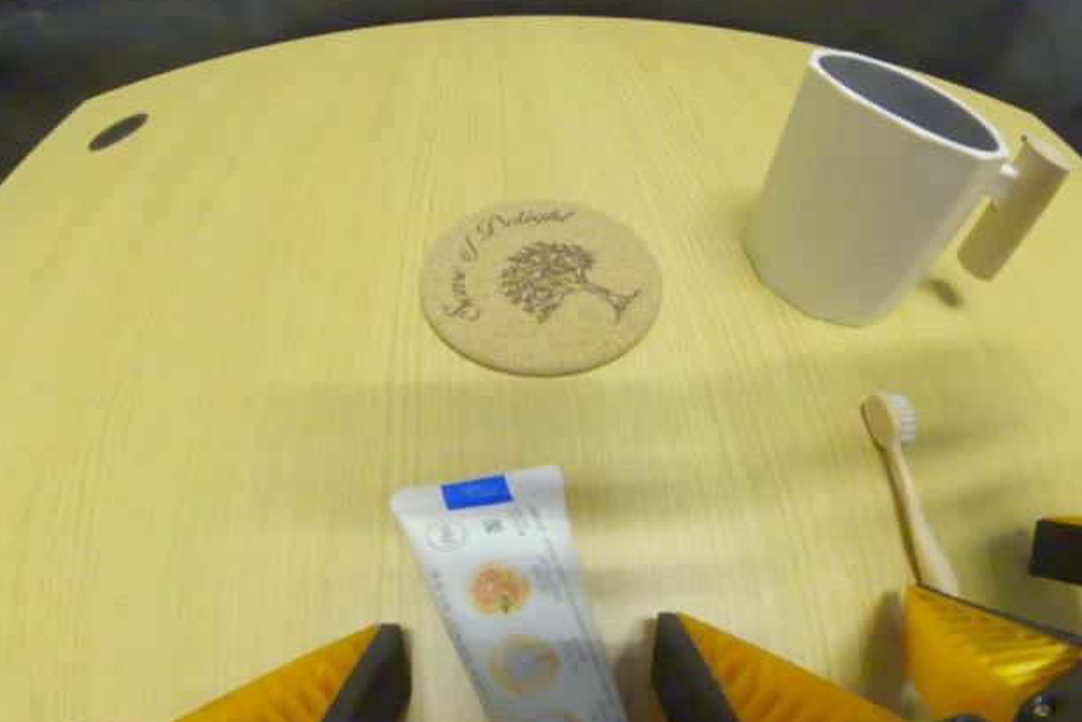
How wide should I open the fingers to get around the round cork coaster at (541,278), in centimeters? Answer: about 10 cm
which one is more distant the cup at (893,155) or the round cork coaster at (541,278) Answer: the round cork coaster
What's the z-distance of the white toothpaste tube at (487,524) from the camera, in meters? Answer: about 0.16 m
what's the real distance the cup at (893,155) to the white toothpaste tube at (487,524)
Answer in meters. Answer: about 0.19 m
